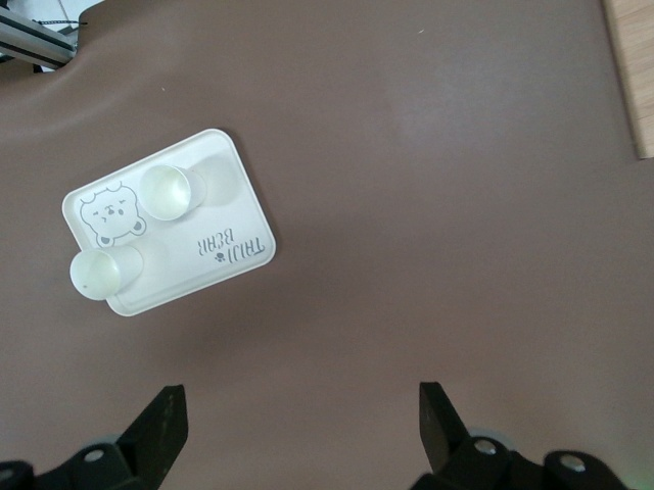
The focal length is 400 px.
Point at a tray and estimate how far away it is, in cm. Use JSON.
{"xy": [223, 239], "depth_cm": 62.9}
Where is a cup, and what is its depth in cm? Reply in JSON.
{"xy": [100, 271], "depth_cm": 56.9}
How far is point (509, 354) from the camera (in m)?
0.621
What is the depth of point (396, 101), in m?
0.565
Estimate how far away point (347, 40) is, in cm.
55.5
